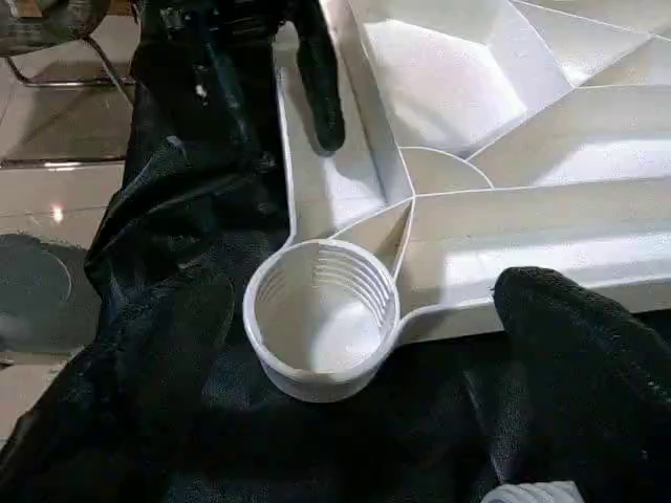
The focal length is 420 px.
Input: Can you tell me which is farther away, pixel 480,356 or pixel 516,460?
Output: For pixel 480,356 versus pixel 516,460, the deeper object is pixel 480,356.
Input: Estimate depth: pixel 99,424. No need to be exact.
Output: The image puts pixel 99,424 at a depth of 0.06 metres.
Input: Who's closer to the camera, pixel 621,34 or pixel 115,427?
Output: Comparing how far pixel 621,34 and pixel 115,427 are from the camera, the nearer is pixel 115,427.
